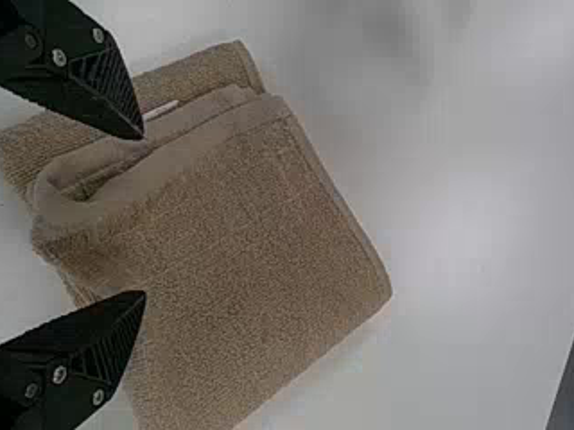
Is the camera more than 10 centimeters away from the towel at pixel column 235, row 240? Answer in JSON.

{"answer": true}

i need the depth for the point at column 128, row 260
(Unit: centimeters) Answer in JSON.

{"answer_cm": 22.4}

Distance of the point at column 278, row 190 from the lens (centimeters)? Answer in JSON.

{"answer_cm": 26.3}

Which is further into the scene, the point at column 357, row 208 or the point at column 260, row 402? Answer in JSON.

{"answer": "point at column 357, row 208"}

